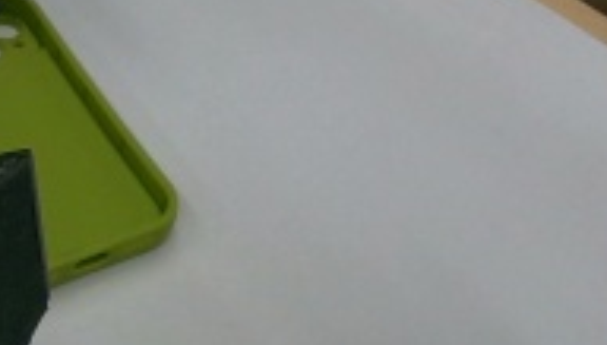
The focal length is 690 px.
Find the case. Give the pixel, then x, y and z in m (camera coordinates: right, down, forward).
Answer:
(17, 125), at (-0.109, -0.018, 0.260)

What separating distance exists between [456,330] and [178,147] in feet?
0.42

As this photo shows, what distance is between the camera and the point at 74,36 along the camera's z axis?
310mm

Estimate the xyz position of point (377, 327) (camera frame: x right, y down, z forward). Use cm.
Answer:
(2.5, 5.2, 23.8)

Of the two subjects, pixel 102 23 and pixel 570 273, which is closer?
pixel 570 273

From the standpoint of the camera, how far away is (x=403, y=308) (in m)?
0.25

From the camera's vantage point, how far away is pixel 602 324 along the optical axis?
0.27 meters

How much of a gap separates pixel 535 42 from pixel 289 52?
0.17m

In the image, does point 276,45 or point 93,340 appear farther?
point 276,45

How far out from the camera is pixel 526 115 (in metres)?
0.36

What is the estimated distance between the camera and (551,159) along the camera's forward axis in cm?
33.9

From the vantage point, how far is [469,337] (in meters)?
0.25

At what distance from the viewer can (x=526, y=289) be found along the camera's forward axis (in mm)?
270

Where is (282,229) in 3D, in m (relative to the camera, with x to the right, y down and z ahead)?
(-0.008, 0.021, 0.259)

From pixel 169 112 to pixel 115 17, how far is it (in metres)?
0.07

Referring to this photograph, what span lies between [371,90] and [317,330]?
0.486 feet

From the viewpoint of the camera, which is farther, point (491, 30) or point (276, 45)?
point (491, 30)

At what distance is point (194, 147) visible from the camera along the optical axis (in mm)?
278
